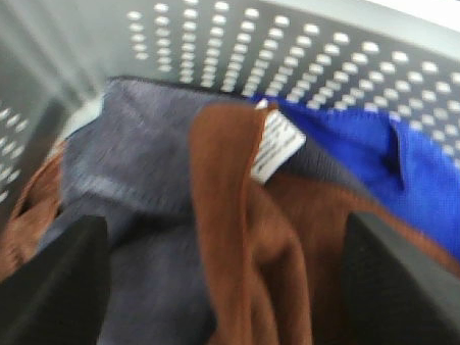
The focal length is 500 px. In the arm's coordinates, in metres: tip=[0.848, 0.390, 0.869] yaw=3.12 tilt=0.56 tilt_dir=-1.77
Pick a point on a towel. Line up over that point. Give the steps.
Towel: at (242, 244)
Going straight down, the gripper lands at: (204, 240)
Error right in the image ≈ 0.012 m
Error up in the image ≈ -0.001 m
Image right, in the arm's axes = (cos(yaw), sin(yaw)) = (cos(3.12), sin(3.12)) = (-1.000, 0.022)
Image up, in the arm's axes = (-sin(yaw), cos(yaw)) = (-0.022, -1.000)
Move = error right × image right + error up × image up = 0.012 × (-1.000, 0.022) + (-0.001) × (-0.022, -1.000) = (-0.012, 0.001) m
New position = tip + move = (0.848, 0.390) + (-0.012, 0.001) = (0.836, 0.391) m
Distance to move = √((-0.012)² + 0.001²) = 0.012 m
Lined up to begin with (within 0.02 m)? 0.012 < 0.02, so yes
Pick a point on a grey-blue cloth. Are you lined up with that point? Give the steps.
Grey-blue cloth: at (140, 192)
Going straight down, the gripper lands at: (204, 240)
Error right in the image ≈ -0.023 m
Error up in the image ≈ 0.016 m
Image right, in the arm's axes = (cos(yaw), sin(yaw)) = (cos(3.12), sin(3.12)) = (-1.000, 0.022)
Image up, in the arm's axes = (-sin(yaw), cos(yaw)) = (-0.022, -1.000)
Move = error right × image right + error up × image up = -0.023 × (-1.000, 0.022) + 0.016 × (-0.022, -1.000) = (0.023, -0.017) m
New position = tip + move = (0.848, 0.390) + (0.023, -0.017) = (0.871, 0.373) m
Distance to move = √(0.023² + (-0.017)²) = 0.029 m
Lined up (within 0.02 m)? 0.029 ≥ 0.02, so no
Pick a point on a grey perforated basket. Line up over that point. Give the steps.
Grey perforated basket: at (328, 30)
Going straight down, the gripper lands at: (204, 240)
Error right in the image ≈ 0.037 m
Error up in the image ≈ 0.067 m
Image right, in the arm's axes = (cos(yaw), sin(yaw)) = (cos(3.12), sin(3.12)) = (-1.000, 0.022)
Image up, in the arm's axes = (-sin(yaw), cos(yaw)) = (-0.022, -1.000)
Move = error right × image right + error up × image up = 0.037 × (-1.000, 0.022) + 0.067 × (-0.022, -1.000) = (-0.038, -0.066) m
New position = tip + move = (0.848, 0.390) + (-0.038, -0.066) = (0.810, 0.324) m
Distance to move = √((-0.038)² + (-0.066)²) = 0.076 m
Lined up to begin with (within 0.02 m)? 0.076 ≥ 0.02, so no
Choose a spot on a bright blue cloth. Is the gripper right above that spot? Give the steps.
Bright blue cloth: at (420, 165)
Going straight down, the gripper lands at: (204, 240)
Error right in the image ≈ 0.098 m
Error up in the image ≈ 0.030 m
Image right, in the arm's axes = (cos(yaw), sin(yaw)) = (cos(3.12), sin(3.12)) = (-1.000, 0.022)
Image up, in the arm's axes = (-sin(yaw), cos(yaw)) = (-0.022, -1.000)
Move = error right × image right + error up × image up = 0.098 × (-1.000, 0.022) + 0.030 × (-0.022, -1.000) = (-0.099, -0.028) m
New position = tip + move = (0.848, 0.390) + (-0.099, -0.028) = (0.749, 0.362) m
Distance to move = √((-0.099)² + (-0.028)²) = 0.103 m
Lined up (within 0.02 m)? 0.103 ≥ 0.02, so no
